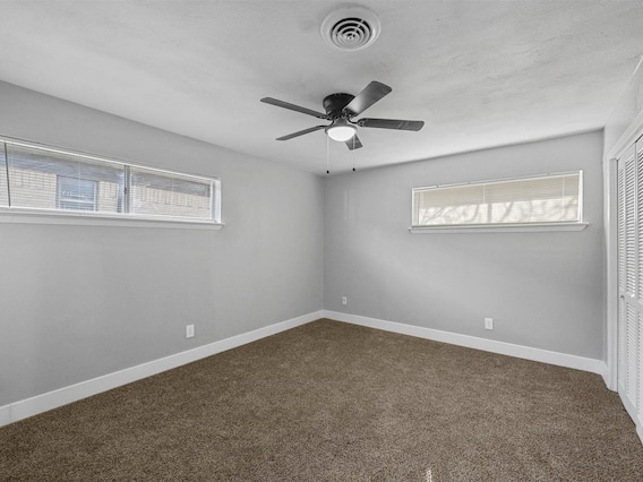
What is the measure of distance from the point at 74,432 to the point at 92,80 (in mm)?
2458

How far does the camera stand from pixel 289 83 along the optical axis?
2187mm

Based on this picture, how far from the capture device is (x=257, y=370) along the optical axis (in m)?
3.16

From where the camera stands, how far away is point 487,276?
12.1ft

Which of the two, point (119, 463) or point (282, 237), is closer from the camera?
point (119, 463)

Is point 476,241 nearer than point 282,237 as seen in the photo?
Yes

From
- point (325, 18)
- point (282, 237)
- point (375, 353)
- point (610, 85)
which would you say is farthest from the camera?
point (282, 237)

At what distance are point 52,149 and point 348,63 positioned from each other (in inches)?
94.9

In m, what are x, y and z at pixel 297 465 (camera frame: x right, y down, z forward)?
(-0.14, 1.33, 1.83)

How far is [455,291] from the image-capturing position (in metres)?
3.93

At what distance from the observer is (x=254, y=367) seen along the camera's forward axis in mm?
3249

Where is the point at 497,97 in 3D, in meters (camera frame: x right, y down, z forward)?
(1.37, -1.11, 2.39)

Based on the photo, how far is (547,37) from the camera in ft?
5.50

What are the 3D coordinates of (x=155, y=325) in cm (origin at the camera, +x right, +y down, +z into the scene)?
(-166, 84, 312)

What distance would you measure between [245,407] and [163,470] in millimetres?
731

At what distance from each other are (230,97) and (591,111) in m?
3.02

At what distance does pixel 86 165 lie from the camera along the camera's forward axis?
8.94ft

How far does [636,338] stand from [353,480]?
217 cm

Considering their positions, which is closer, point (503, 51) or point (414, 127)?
point (503, 51)

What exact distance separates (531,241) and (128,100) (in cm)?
414

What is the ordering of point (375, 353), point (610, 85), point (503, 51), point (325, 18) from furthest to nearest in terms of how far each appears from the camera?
point (375, 353), point (610, 85), point (503, 51), point (325, 18)

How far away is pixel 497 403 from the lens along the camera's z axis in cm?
250

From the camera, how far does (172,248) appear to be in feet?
10.7
